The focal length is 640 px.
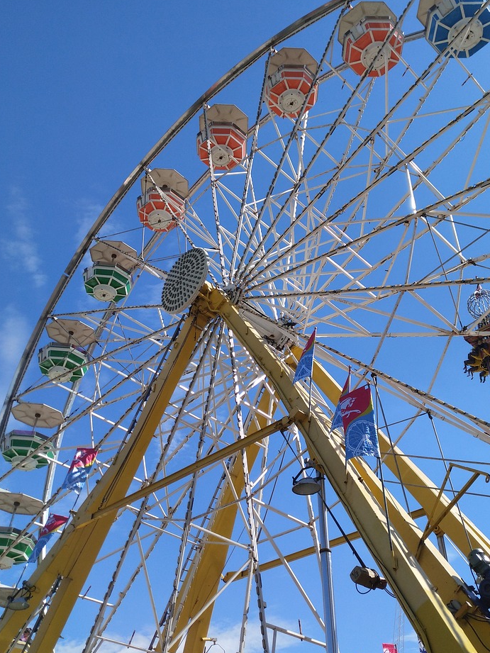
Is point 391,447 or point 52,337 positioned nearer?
point 391,447

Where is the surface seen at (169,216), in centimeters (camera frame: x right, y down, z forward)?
(-205, -301, 1754)

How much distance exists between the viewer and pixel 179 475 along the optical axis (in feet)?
32.5

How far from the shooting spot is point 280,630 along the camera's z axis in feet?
31.0

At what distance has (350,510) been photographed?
7873 millimetres

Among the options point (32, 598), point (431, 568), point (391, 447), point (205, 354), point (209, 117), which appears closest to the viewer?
point (431, 568)

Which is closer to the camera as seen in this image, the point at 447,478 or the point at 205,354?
the point at 447,478

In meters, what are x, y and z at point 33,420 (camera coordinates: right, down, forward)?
(-5.83, 2.56, 18.29)

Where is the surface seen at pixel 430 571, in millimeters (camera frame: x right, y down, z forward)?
(2064, 2706, 7256)

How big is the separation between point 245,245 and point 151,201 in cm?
417

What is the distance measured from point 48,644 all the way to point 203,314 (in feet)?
20.4

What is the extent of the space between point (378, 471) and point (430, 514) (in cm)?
101

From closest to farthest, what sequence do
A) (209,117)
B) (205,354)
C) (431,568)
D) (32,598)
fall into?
(431,568) < (32,598) < (205,354) < (209,117)

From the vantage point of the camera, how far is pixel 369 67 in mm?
11747

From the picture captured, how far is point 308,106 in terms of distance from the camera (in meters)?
15.4

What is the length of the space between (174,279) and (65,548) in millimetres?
5624

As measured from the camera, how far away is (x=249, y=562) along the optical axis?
12243mm

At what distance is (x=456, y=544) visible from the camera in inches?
370

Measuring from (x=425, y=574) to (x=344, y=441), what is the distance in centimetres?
170

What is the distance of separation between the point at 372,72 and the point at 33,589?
1228 centimetres

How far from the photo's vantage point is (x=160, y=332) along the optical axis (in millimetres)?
15552

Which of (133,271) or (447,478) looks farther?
(133,271)

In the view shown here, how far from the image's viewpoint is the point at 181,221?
16788mm
